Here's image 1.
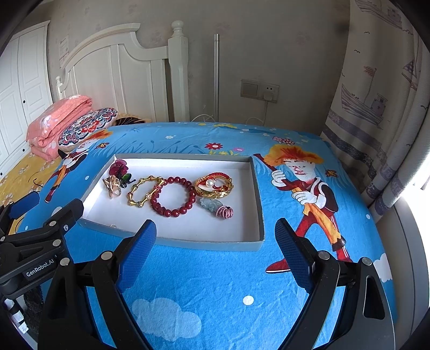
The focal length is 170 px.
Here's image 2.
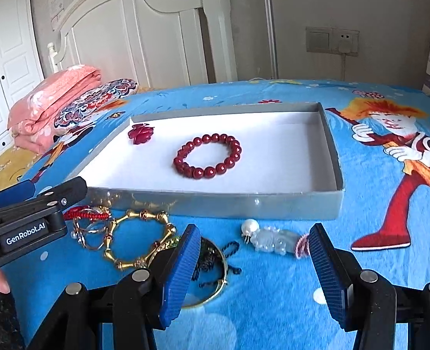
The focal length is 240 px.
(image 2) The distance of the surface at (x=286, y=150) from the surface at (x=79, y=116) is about 74.4 centimeters.
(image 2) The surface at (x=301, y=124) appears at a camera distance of 29.2 centimeters.
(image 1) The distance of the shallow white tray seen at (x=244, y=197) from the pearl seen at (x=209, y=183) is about 6.3 centimeters.
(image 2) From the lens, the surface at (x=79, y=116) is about 72.0 centimeters away.
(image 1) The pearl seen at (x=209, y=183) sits 27.8 centimeters from the camera.
